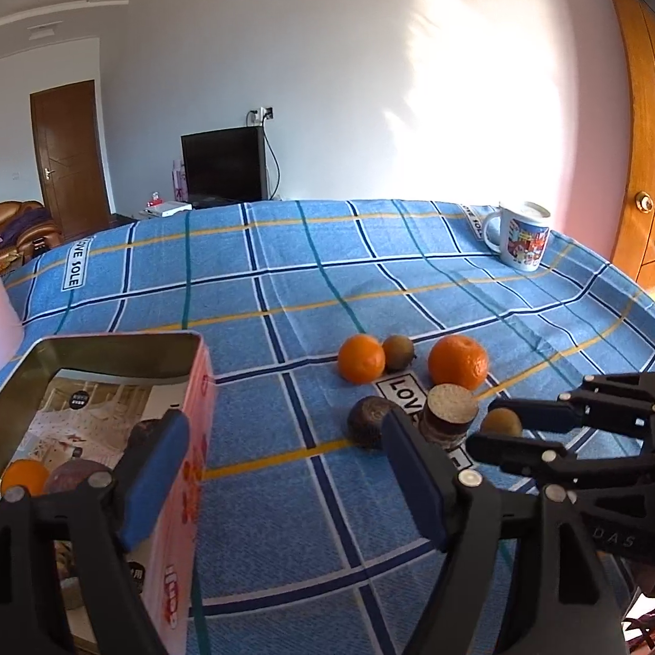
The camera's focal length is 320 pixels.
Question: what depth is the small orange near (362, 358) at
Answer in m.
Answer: 0.214 m

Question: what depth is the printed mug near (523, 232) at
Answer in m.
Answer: 0.364 m

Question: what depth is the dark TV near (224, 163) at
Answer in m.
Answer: 1.630 m

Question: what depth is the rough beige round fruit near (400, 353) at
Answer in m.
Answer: 0.228 m

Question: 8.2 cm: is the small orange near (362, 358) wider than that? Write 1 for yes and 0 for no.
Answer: 0

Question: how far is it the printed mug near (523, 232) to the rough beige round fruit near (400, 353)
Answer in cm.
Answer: 34.1 cm

